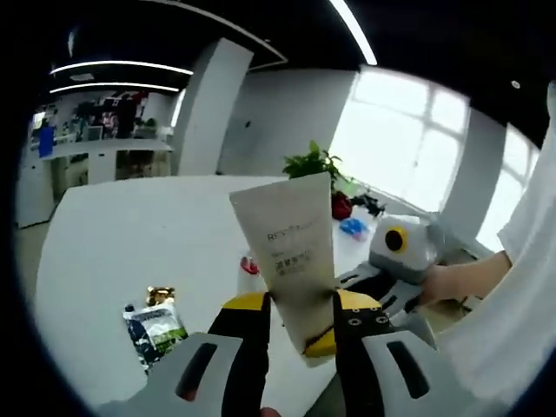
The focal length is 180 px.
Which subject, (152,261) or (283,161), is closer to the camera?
(152,261)

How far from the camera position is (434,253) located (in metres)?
0.157

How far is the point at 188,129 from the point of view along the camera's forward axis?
6.783 ft

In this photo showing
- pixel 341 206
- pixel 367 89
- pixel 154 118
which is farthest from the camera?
pixel 154 118

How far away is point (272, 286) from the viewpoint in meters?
0.099

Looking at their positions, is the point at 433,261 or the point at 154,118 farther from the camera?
the point at 154,118

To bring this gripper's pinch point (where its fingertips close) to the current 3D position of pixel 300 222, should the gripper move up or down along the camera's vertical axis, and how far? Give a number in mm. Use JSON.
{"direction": "up", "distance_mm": 46}

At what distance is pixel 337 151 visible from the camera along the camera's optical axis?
2.338 metres

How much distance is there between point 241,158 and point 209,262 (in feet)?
10.142

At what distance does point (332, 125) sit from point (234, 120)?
1.959 metres

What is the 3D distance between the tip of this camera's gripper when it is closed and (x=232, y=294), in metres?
0.308

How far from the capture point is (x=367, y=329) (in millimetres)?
66

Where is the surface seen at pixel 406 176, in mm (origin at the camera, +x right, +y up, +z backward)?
(1339, 456, -1922)

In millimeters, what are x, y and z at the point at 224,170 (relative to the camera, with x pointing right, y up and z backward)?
(-1459, 891, -3496)

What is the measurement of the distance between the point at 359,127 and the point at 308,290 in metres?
2.480

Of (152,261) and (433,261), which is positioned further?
(152,261)

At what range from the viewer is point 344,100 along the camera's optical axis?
7.018 feet

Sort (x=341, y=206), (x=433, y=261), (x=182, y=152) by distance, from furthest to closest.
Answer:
(x=182, y=152) > (x=341, y=206) > (x=433, y=261)

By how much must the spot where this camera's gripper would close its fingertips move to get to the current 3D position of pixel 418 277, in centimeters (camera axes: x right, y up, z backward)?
(13.0, -1.6, -2.9)

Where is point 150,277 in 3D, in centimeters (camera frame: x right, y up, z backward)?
(-32.9, -14.3, -30.1)

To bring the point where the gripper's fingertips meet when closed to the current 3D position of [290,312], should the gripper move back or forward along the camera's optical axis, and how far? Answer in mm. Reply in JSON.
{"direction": "back", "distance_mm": 18}

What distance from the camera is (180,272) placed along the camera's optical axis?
0.359m

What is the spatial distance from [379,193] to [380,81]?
1.571 meters

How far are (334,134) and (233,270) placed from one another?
7.691ft

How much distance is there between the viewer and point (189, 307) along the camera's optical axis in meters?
0.287

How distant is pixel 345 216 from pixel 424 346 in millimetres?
999

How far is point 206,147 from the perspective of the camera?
2474 millimetres
